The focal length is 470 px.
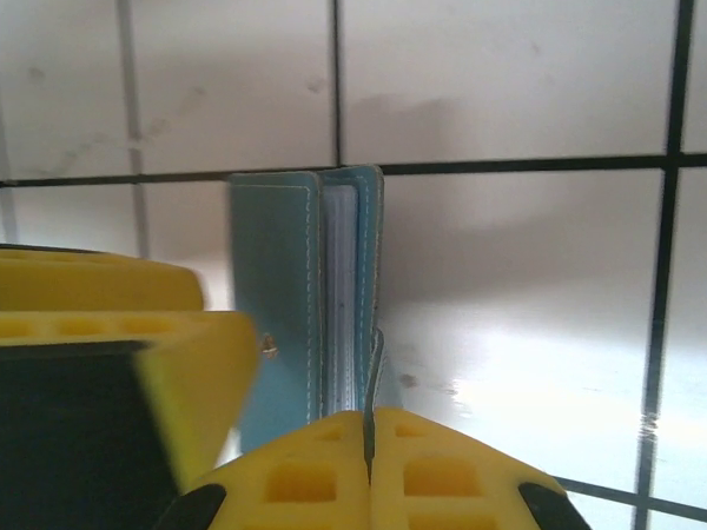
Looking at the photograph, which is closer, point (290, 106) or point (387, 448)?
point (387, 448)

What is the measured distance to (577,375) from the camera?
140mm

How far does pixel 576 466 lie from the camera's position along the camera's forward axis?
0.14 meters

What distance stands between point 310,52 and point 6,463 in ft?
0.47

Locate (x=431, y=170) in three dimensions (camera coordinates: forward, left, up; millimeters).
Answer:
(150, -25, 31)

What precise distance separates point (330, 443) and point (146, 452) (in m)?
0.03

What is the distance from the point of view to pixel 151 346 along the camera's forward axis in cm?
8.2

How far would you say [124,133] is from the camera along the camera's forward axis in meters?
0.21

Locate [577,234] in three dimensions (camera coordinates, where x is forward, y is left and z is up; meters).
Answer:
(0.135, -0.066, 0.009)

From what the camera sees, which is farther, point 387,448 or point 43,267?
point 43,267

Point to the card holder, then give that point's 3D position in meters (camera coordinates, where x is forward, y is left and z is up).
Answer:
(278, 309), at (0.136, 0.022, -0.013)

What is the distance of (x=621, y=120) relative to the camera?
126 millimetres

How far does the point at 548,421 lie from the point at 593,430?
0.042 feet

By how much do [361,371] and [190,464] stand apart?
53 mm

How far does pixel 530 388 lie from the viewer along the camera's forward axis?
0.15m

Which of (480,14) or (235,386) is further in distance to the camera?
(480,14)

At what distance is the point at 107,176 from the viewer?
21.4cm

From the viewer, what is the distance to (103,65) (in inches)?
8.06
